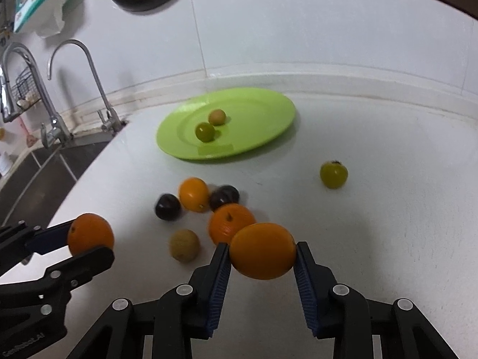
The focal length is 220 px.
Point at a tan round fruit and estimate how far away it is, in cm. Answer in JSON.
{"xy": [183, 242], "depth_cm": 17.3}
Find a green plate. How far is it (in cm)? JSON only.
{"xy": [259, 115], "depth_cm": 33.9}
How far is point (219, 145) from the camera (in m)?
0.294
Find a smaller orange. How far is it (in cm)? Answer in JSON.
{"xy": [193, 192], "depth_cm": 20.8}
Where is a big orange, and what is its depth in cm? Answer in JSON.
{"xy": [263, 250], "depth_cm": 10.3}
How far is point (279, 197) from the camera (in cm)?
22.7
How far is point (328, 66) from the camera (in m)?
0.369
